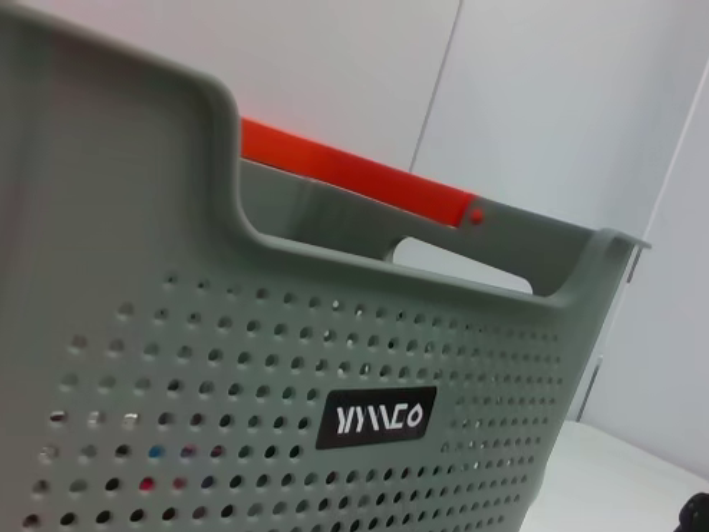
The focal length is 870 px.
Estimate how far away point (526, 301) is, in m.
0.347
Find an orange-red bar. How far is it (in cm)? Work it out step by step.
Location: (270, 146)
Edges: (348, 189), (358, 157)
Span in pixels = √((358 - 348)² + (189 - 157)²) = 34 px
True span ≈ 2.2 cm
Depth = focal length · true span / span in pixels = 870 · 2.2 / 34 = 56.3 cm
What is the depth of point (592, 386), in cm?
96.8
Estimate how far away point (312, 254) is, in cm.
25.8
